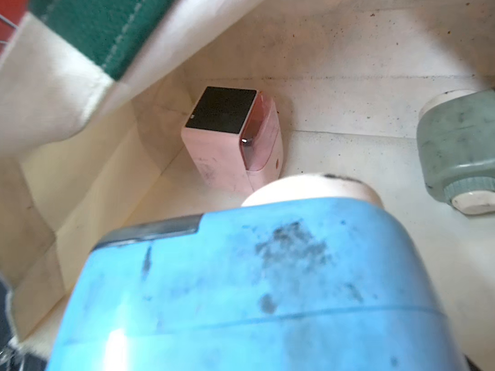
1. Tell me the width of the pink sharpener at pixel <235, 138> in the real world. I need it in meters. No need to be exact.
Approx. 0.08 m
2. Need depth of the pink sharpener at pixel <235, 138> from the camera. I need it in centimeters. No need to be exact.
Approx. 22 cm
